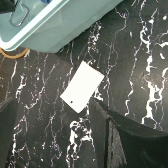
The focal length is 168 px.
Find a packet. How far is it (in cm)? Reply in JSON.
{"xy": [82, 86], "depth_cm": 35.6}
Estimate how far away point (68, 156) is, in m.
0.363
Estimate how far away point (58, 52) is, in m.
0.404
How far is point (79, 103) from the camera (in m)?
0.357
